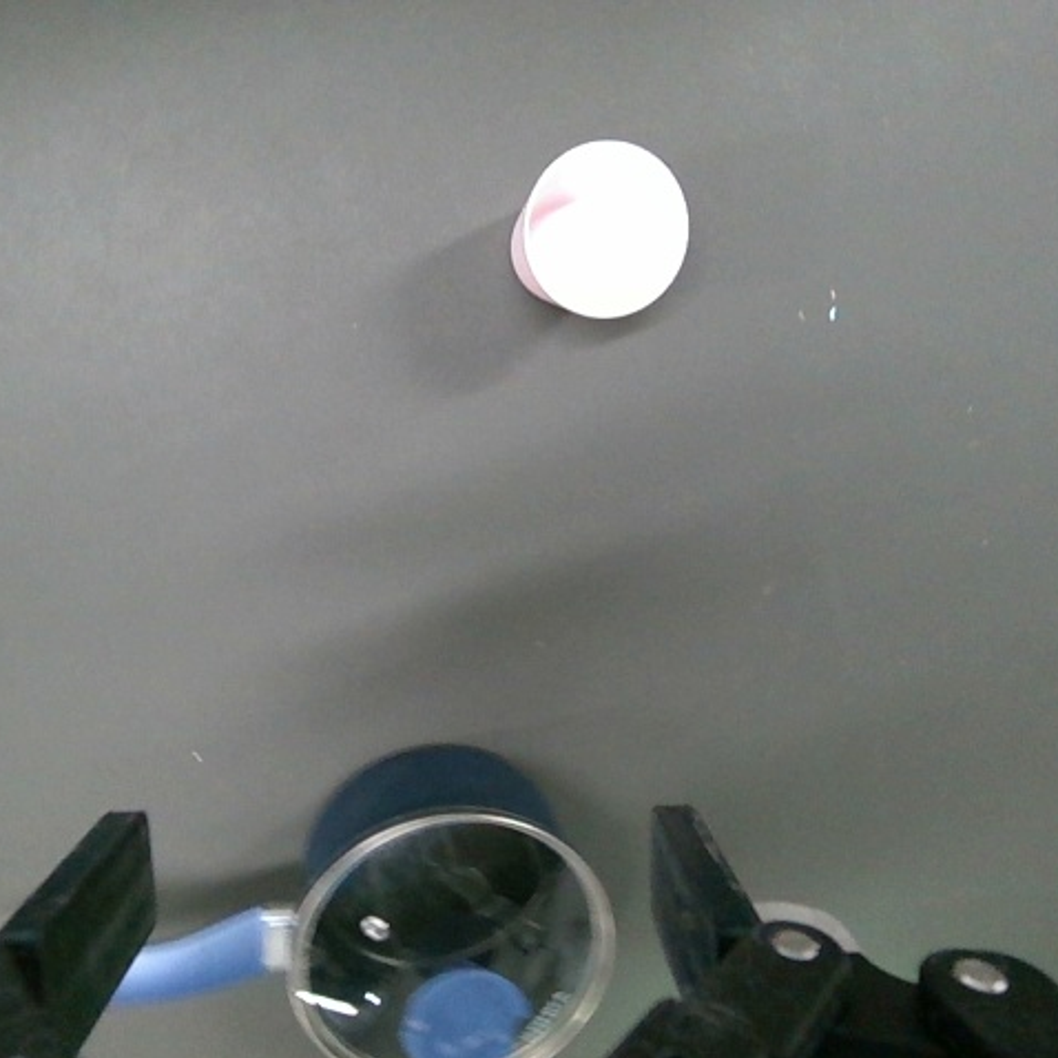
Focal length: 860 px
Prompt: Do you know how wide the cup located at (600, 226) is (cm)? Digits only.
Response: 7.4

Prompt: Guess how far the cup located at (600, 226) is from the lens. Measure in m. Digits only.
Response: 0.382

